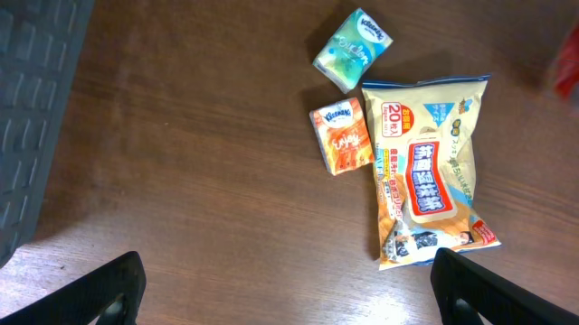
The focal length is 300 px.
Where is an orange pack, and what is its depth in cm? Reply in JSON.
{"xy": [338, 122], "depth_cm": 31.1}
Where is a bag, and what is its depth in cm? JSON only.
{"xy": [422, 114], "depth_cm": 31.9}
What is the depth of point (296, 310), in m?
0.36
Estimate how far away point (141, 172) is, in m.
0.32
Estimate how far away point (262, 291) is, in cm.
35.0
